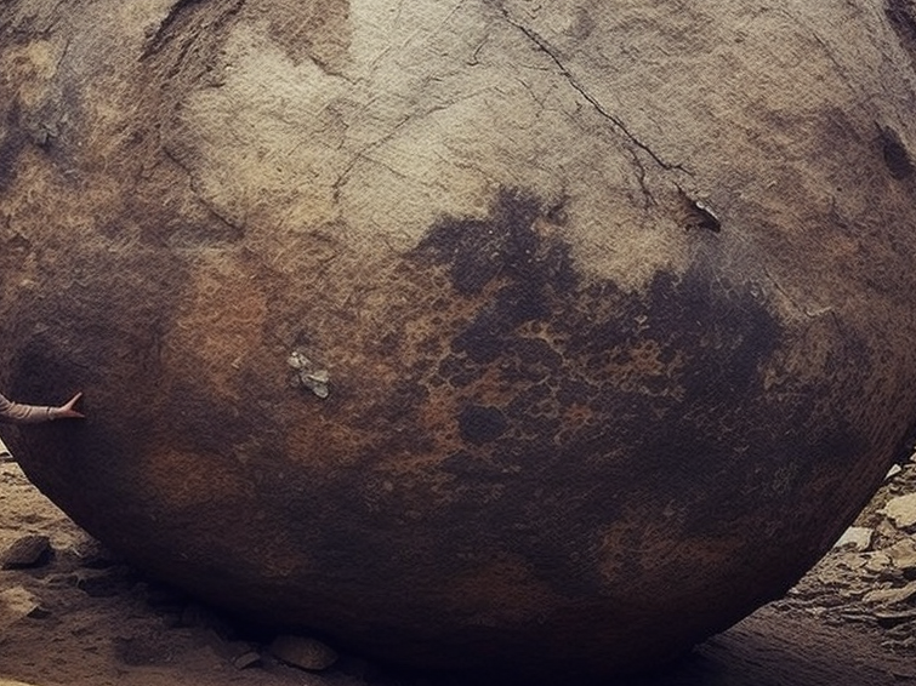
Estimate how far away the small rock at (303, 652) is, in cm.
364.3
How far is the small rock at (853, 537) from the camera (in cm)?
653.5
